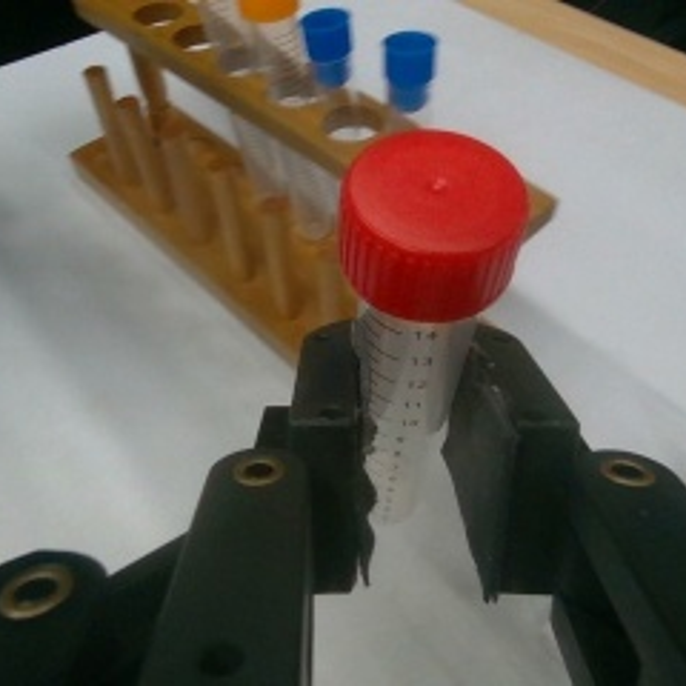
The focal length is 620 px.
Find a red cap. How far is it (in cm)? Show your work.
Location: (435, 210)
Opposite edges: (434, 132), (434, 321)
Span in pixels = 321 - 132 = 189 px
Real span ≈ 1.8 cm
Distance from the camera = focal length × real span / span in pixels = 620 × 1.8 / 189 = 5.9 cm
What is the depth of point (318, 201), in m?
0.265
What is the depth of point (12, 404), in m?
0.251
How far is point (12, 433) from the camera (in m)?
0.242
